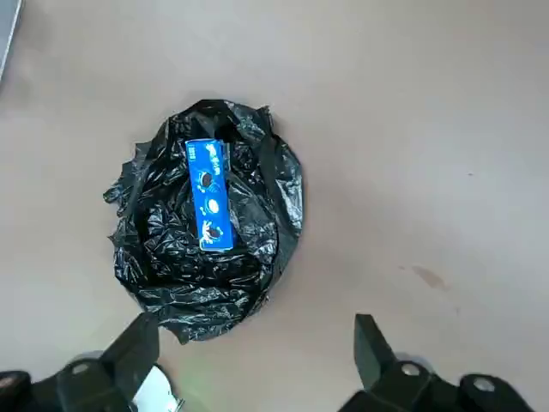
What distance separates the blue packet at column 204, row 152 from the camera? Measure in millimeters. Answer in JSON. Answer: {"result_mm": 492}
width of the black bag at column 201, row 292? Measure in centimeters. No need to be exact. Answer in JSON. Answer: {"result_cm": 36}
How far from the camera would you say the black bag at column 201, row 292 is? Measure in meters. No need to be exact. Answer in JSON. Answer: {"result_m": 0.57}
